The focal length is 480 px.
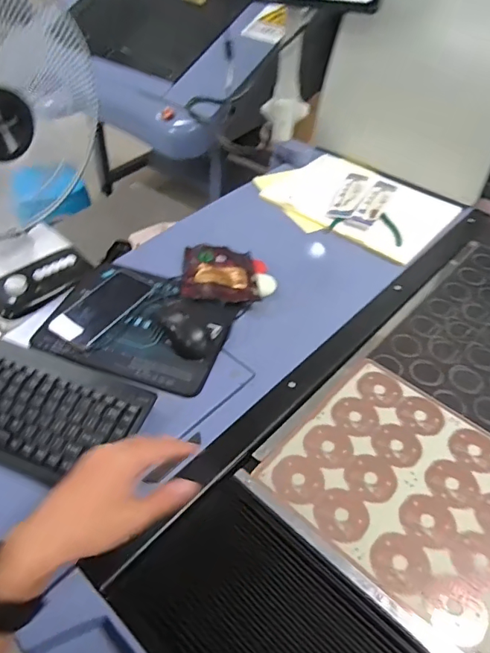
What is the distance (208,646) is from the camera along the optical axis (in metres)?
0.44

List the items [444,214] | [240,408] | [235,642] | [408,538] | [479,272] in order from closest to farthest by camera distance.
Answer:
[235,642] < [408,538] < [240,408] < [479,272] < [444,214]

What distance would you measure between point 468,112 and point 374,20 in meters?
0.26

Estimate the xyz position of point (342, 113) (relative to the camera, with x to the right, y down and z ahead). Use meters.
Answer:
(0.205, -0.452, 1.042)

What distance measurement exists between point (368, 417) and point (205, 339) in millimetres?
235

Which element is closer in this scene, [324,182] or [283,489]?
[283,489]

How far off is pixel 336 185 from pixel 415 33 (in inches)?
12.36

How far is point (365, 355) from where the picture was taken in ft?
2.24

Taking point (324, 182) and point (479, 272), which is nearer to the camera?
point (479, 272)

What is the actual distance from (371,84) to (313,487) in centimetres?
83.7

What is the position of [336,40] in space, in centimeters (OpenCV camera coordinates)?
(18.0, -56.9, 97.8)

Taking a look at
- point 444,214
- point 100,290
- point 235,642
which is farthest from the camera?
point 444,214

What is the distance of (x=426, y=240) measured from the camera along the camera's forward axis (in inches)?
34.41

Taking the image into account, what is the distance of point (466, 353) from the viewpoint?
701mm

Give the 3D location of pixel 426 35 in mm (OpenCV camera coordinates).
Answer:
(338, -548, 940)

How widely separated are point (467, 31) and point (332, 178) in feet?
1.09

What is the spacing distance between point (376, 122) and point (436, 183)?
17.8 cm

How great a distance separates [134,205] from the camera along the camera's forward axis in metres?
1.75

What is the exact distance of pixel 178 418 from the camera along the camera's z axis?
1.894 feet

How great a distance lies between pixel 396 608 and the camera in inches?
18.19

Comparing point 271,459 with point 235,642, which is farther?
point 271,459

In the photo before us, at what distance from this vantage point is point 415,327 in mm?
728

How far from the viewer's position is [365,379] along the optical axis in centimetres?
65.3
